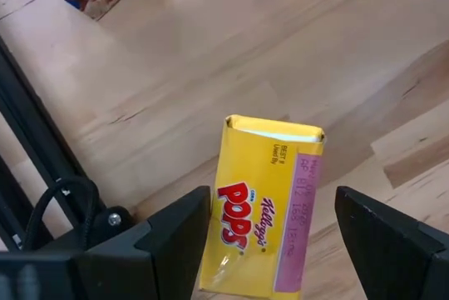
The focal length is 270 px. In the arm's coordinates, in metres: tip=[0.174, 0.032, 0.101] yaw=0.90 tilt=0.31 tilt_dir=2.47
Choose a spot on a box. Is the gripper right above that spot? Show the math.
Box: at (263, 217)
Going straight down, the gripper lands at: (277, 199)
Offset right in the image ≈ -0.006 m
Offset up in the image ≈ -0.005 m
Image right, in the arm's axes = (cos(yaw), sin(yaw)) = (cos(0.90), sin(0.90)) = (0.622, 0.783)
Image up, in the arm's axes = (-sin(yaw), cos(yaw)) = (-0.783, 0.622)
Move = offset right * image right + offset up * image up = -0.006 * (0.622, 0.783) + (-0.005) * (-0.783, 0.622) = (0.000, -0.008) m
Target = tip + move = (0.174, 0.032) + (0.000, -0.008) = (0.174, 0.024) m
Length of the move = sqrt(0.000^2 + (-0.008)^2) = 0.008 m
Lined up (within 0.02 m)? 0.008 < 0.02, so yes
